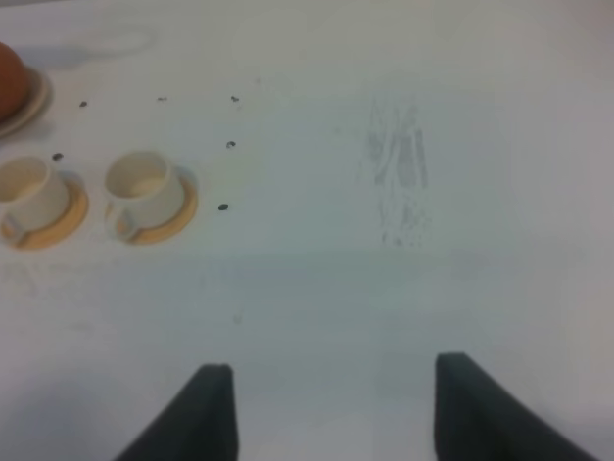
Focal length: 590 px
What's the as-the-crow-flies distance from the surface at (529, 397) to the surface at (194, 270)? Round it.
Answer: Approximately 0.24 m
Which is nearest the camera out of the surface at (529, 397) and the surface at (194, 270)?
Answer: The surface at (529, 397)
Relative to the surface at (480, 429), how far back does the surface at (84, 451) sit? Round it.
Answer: Approximately 0.27 m
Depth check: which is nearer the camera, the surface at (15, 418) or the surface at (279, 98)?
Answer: The surface at (15, 418)
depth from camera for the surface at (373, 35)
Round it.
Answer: Approximately 0.60 m
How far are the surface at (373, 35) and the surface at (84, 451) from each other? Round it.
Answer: Approximately 0.45 m
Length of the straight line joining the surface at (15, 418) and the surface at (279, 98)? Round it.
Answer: Approximately 0.34 m
